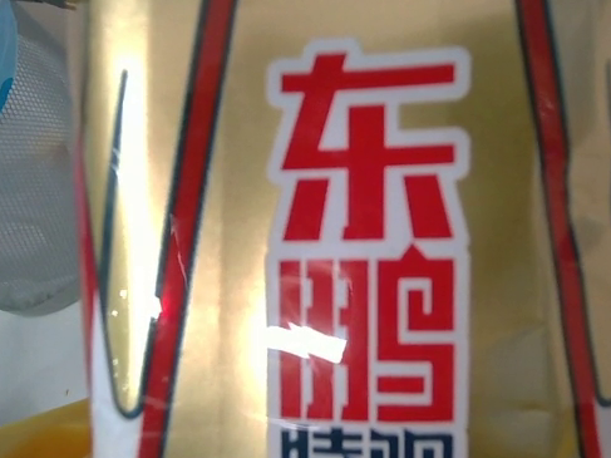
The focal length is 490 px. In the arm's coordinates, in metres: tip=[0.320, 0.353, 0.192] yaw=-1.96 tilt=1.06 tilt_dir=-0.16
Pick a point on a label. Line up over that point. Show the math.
Label: at (377, 239)
Where the gripper would land: (368, 402)
Offset right in the image ≈ 0.021 m
Offset up in the image ≈ 0.006 m
Image right, in the arm's axes = (cos(yaw), sin(yaw)) = (cos(-1.96), sin(-1.96)) = (-0.379, -0.925)
Image up, in the arm's axes = (-sin(yaw), cos(yaw)) = (0.925, -0.379)
Move = offset right × image right + offset up × image up = 0.021 × (-0.379, -0.925) + 0.006 × (0.925, -0.379) = (-0.002, -0.022) m
Target = tip + move = (0.320, 0.353) + (-0.002, -0.022) = (0.318, 0.331) m
Distance to move = √((-0.002)² + (-0.022)²) = 0.022 m
Lined up before the move (within 0.02 m)? 0.022 ≥ 0.02, so no
